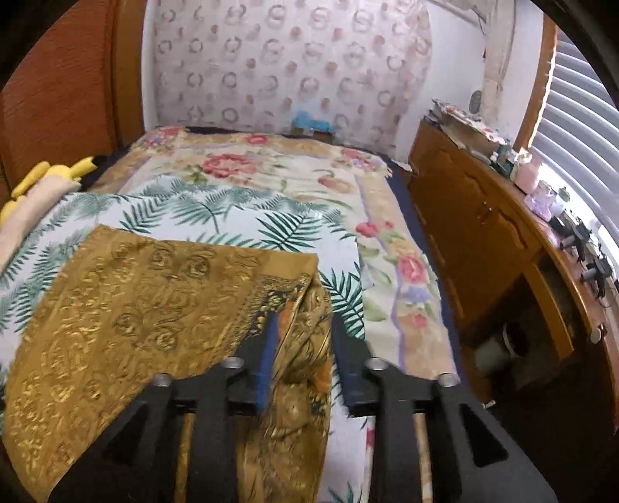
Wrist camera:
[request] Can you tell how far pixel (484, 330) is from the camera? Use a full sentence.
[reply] The range from the camera to pixel (484, 330) is 93 cm.
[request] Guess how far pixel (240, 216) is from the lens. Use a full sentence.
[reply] The estimated depth of pixel (240, 216) from the camera is 29 cm.
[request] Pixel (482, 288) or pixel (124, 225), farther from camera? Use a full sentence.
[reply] Given pixel (482, 288) and pixel (124, 225), the farther one from the lens is pixel (482, 288).
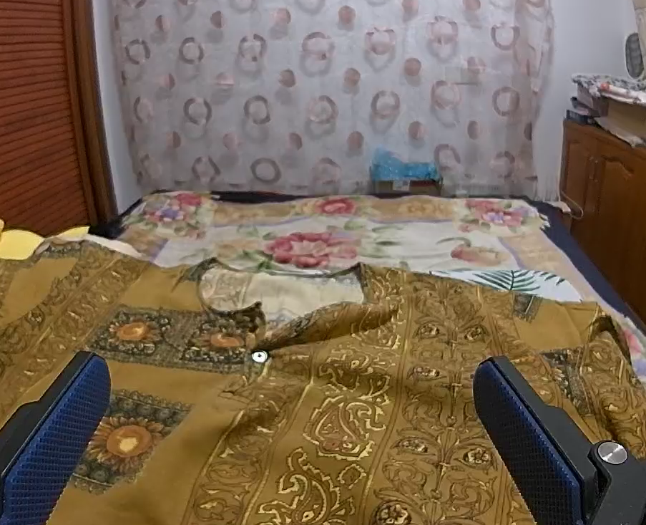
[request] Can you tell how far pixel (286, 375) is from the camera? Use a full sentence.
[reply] The range from the camera to pixel (286, 375) is 34 cm.
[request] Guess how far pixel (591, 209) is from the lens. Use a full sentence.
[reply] The estimated depth of pixel (591, 209) from the camera is 179 cm.
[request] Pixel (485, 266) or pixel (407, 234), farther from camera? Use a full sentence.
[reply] Given pixel (485, 266) and pixel (407, 234), the farther one from the lens is pixel (407, 234).
